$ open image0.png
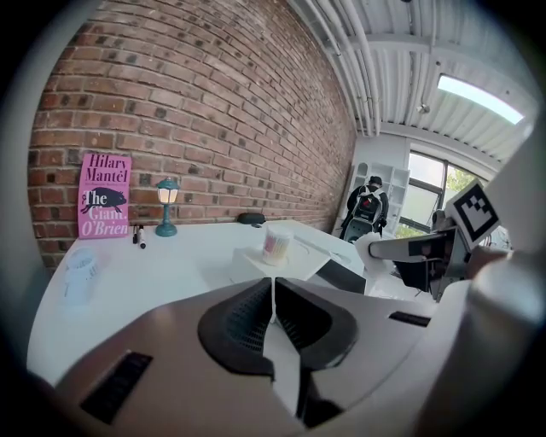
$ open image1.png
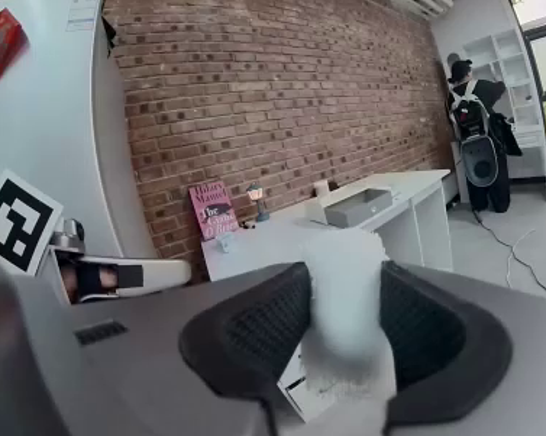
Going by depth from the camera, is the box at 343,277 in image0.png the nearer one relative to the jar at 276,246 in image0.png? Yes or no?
no

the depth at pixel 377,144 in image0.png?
~192.8 cm

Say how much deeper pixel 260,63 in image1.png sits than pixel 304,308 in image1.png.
~95.0 cm

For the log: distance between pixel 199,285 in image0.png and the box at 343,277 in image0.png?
~36.6 cm

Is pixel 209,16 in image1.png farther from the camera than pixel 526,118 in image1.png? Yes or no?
no

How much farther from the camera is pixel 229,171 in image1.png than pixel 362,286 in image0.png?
83.7 cm

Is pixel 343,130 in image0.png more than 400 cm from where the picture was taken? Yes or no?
no

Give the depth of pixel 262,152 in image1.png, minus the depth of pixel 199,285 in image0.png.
92.7 cm

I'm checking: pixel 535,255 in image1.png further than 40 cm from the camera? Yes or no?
yes

